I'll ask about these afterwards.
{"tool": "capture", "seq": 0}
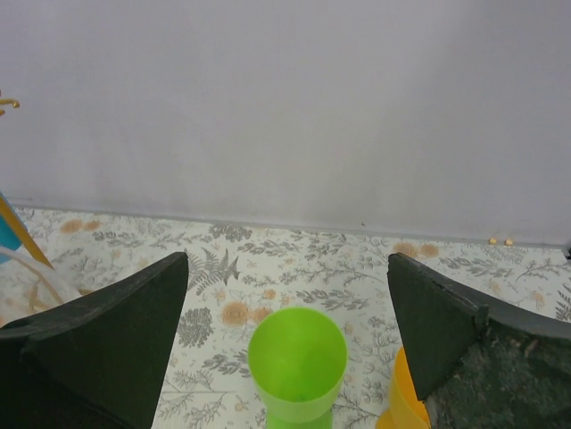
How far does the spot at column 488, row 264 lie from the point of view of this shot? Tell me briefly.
21.7 in from the camera.

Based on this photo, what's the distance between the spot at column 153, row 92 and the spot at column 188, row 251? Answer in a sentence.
That's roughly 10.2 in.

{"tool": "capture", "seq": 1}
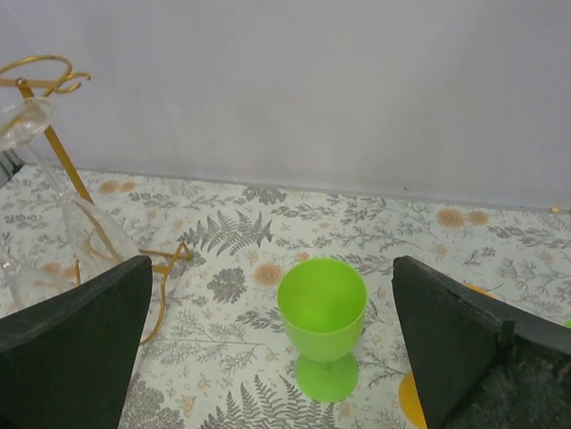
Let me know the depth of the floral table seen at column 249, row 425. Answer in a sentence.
I'd say 18.6 in.

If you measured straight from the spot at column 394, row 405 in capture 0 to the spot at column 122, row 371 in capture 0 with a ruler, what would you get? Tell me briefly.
Looks like 10.3 in.

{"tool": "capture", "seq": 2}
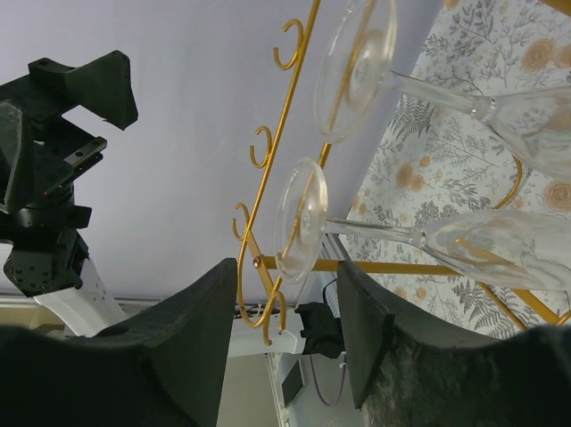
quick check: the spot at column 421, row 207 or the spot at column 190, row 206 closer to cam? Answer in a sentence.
The spot at column 421, row 207 sits closer.

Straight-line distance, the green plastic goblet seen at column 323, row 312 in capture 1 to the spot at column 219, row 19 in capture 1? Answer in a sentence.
I get 16.0 in.

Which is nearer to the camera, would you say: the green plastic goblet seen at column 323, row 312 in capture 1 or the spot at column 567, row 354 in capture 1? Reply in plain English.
The spot at column 567, row 354 in capture 1, by the look of it.

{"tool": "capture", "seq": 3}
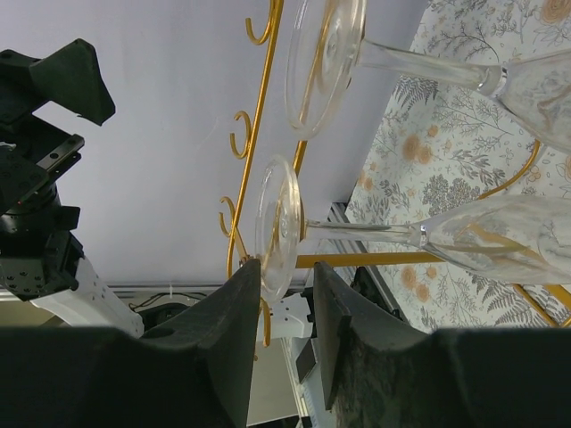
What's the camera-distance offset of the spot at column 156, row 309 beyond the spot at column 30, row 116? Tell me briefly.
Around 10.8 in deeper.

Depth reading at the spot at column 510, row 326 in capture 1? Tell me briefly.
3.3 in or so.

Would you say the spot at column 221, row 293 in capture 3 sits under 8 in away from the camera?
Yes.

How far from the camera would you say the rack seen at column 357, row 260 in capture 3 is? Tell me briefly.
About 11.1 in from the camera.

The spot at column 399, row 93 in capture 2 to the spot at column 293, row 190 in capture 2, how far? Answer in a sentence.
It comes to 22.6 in.

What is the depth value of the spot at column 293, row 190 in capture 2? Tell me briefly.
About 8.3 in from the camera.

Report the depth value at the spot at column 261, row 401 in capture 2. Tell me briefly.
Around 43.3 in.

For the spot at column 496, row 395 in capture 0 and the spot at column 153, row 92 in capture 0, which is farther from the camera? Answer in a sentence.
The spot at column 153, row 92 in capture 0 lies farther out.

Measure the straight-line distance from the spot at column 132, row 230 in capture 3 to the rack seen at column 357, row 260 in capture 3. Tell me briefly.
Just about 25.7 in.

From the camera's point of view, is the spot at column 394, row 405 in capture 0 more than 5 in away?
Yes.

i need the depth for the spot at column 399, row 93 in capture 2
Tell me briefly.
27.2 in.

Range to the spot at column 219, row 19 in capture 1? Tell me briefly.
Looks like 22.3 in.

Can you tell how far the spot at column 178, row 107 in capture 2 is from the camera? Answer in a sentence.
It's 26.0 in away.

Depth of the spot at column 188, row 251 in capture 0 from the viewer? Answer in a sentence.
Its depth is about 23.6 in.

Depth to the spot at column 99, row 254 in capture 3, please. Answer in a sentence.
It's roughly 32.0 in from the lens.

